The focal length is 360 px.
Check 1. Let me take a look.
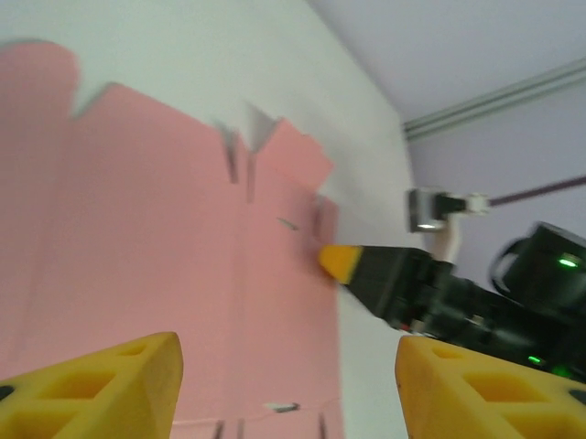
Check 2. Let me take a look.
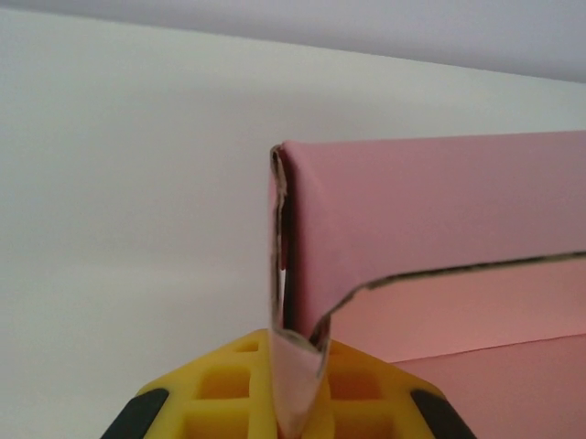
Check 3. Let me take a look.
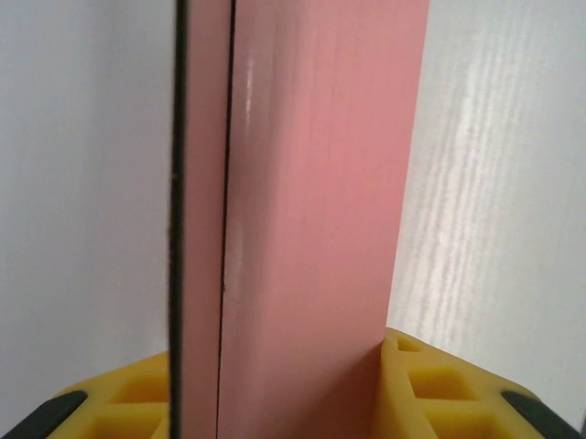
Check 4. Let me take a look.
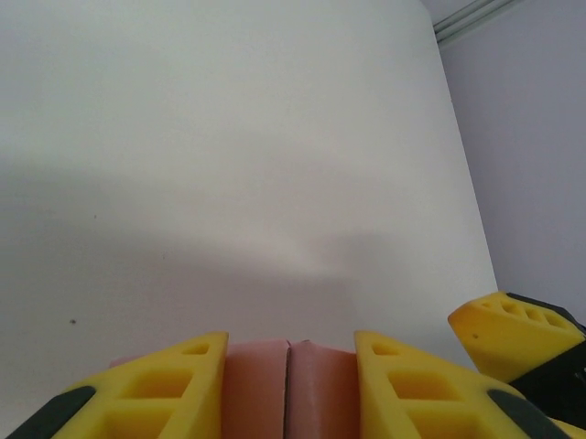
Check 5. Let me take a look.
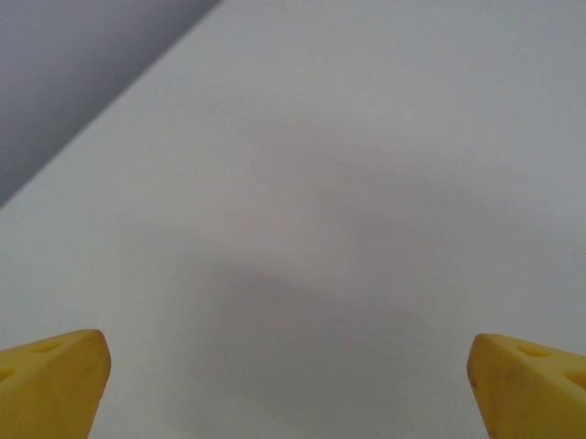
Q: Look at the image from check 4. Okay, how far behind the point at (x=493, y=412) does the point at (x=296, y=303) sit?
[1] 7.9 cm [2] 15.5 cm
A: 2
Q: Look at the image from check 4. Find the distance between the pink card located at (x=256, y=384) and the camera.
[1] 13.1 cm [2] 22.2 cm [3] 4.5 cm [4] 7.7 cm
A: 4
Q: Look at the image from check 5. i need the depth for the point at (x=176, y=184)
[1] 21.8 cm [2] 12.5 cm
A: 1
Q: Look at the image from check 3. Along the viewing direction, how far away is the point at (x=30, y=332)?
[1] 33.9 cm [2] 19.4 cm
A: 2
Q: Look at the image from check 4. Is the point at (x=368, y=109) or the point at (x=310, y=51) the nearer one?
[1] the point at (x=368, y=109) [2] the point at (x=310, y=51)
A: 2
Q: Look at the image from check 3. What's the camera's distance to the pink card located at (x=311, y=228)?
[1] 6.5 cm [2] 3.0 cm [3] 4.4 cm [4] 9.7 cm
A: 1
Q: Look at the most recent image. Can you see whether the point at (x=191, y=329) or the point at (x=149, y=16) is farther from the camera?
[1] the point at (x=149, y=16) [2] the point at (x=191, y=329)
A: 1
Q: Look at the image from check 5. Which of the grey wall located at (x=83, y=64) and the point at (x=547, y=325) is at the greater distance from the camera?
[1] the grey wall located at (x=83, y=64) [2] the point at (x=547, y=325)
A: 1
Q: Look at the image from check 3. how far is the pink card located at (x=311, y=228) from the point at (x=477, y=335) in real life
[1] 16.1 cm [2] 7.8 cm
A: 1
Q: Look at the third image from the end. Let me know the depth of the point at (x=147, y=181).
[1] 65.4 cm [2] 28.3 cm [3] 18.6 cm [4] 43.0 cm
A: 3
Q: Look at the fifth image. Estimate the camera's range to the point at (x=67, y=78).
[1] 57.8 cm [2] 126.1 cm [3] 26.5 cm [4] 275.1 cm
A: 3
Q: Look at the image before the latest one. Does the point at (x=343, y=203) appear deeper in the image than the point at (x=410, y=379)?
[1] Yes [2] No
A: 1
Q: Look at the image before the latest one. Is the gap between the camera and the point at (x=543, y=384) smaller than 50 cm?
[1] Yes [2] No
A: 1
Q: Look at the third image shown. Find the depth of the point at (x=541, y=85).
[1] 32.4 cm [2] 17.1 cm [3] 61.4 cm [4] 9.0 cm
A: 2
